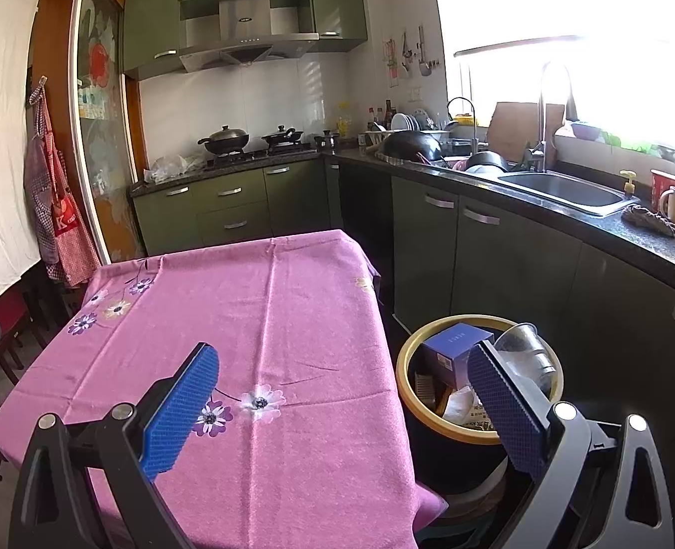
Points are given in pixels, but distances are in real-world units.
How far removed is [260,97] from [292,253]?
1.959 meters

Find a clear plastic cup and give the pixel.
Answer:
[526, 345]

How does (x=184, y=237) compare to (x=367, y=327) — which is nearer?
(x=367, y=327)

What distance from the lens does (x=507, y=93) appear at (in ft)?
3.584

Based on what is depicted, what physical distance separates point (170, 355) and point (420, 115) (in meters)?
1.779

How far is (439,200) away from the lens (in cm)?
85.7

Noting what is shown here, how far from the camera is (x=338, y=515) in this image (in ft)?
0.588

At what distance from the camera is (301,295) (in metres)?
0.472

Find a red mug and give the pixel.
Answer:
(666, 184)

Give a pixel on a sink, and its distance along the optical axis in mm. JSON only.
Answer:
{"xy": [567, 189], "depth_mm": 771}

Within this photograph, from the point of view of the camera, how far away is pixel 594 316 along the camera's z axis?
44.3 cm

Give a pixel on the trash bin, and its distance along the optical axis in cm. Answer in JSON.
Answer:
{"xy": [413, 409], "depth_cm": 31.9}

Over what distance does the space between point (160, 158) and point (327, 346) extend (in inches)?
81.45

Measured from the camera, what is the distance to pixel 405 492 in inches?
7.49

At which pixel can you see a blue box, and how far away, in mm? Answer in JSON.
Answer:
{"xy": [448, 354], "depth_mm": 374}

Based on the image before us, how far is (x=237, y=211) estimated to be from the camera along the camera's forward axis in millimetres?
1813

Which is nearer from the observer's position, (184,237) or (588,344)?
(588,344)

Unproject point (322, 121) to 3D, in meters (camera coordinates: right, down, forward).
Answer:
(-0.123, -1.207, 2.209)

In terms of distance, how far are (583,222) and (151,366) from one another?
74.7 cm

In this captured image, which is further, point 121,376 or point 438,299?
point 438,299

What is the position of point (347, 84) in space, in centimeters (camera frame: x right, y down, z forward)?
(8.7, -155.3, 216.7)

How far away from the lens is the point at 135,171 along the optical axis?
1.665 meters
